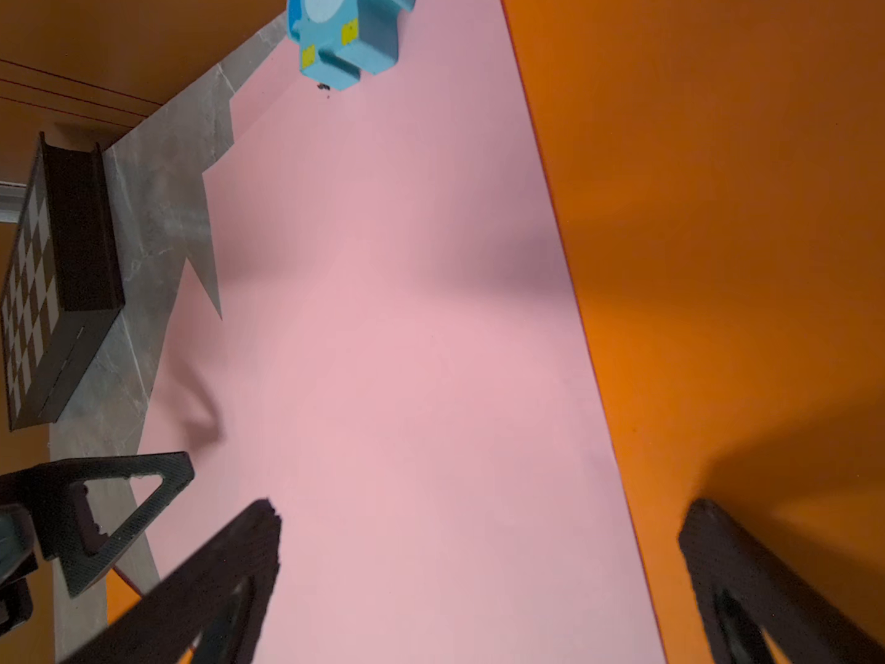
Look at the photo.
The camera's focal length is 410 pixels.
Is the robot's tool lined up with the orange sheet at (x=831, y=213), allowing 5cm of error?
no
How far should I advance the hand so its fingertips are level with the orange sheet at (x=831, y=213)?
2.1cm
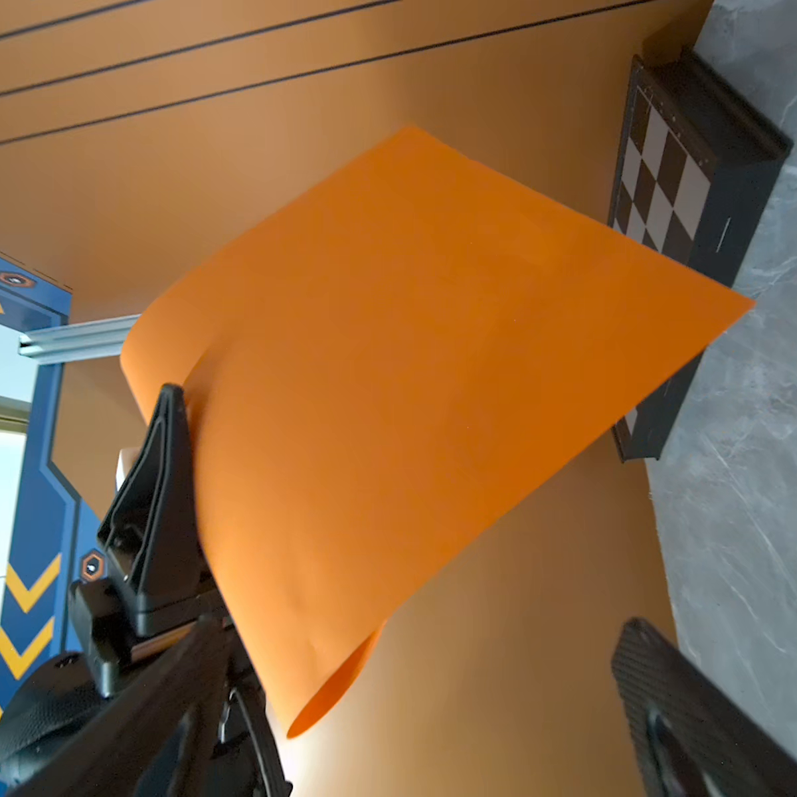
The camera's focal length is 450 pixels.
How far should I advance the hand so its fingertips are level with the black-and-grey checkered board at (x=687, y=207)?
24.7cm
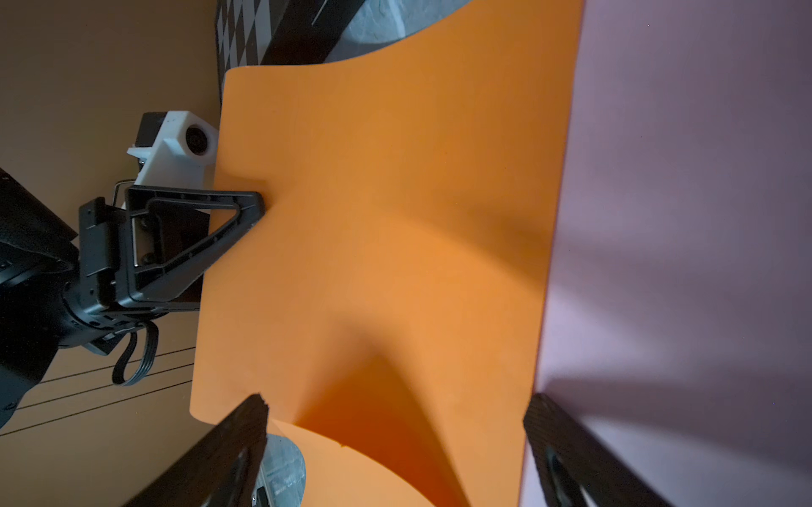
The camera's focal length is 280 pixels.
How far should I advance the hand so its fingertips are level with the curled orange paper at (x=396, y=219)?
6.8cm
